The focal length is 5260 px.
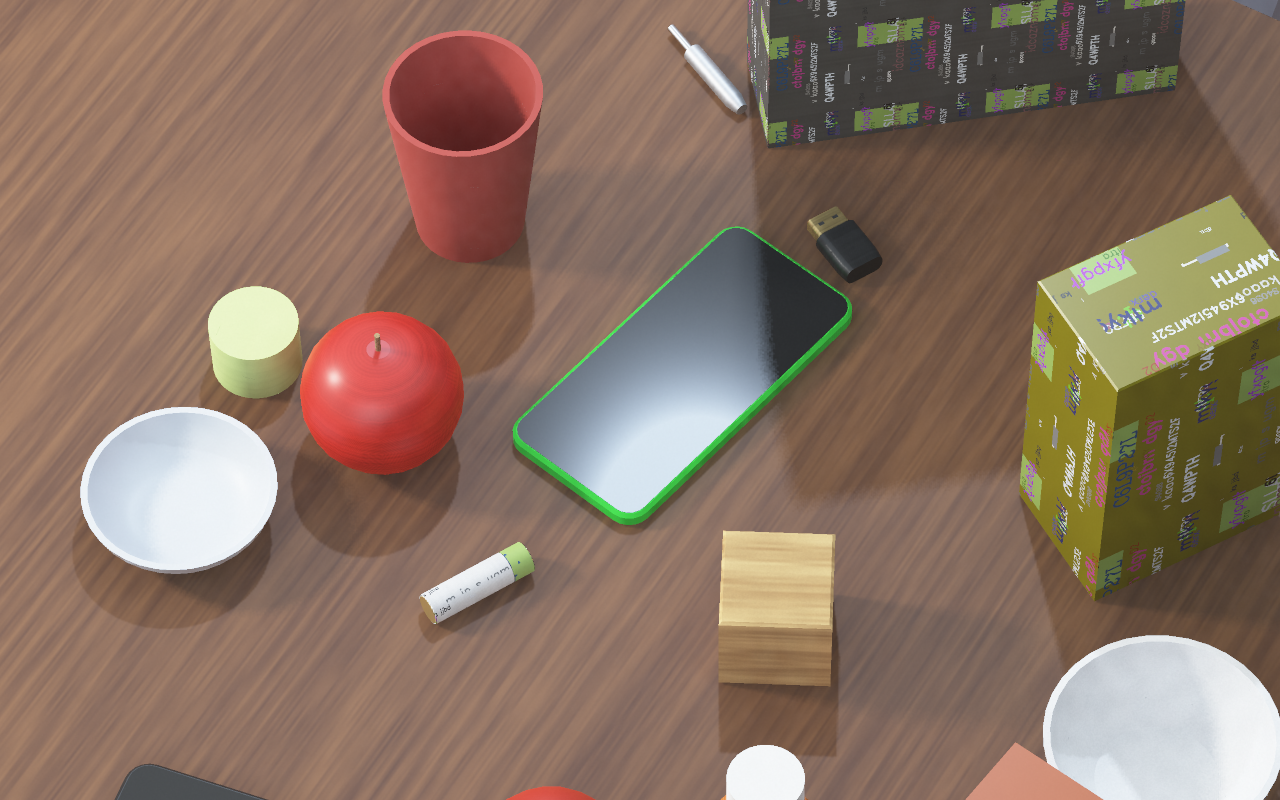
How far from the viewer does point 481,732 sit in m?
2.22

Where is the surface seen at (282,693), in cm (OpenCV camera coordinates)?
(-15.2, 12.5, 223.6)

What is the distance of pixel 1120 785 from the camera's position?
2.20 m

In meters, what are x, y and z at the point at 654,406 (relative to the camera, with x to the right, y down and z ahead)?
(0.006, 0.003, 2.310)

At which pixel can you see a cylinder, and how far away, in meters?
(255, 342), 2.306 meters

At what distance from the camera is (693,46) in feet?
7.95

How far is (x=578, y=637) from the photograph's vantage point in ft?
7.38

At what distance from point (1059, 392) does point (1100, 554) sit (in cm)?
8.0

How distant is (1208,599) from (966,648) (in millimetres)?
107

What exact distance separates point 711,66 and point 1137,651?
1.242 feet

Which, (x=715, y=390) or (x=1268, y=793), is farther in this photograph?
(x=715, y=390)

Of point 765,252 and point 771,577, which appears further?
point 765,252

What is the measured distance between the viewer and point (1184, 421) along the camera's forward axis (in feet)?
7.14

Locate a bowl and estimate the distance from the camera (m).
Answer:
(179, 489), 2.292 m

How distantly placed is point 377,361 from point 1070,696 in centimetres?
32.9

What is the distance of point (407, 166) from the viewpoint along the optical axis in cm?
231.5

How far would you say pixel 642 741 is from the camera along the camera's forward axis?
7.286ft

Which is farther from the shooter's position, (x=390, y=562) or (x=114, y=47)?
(x=114, y=47)

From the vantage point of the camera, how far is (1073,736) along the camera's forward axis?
2.20 m
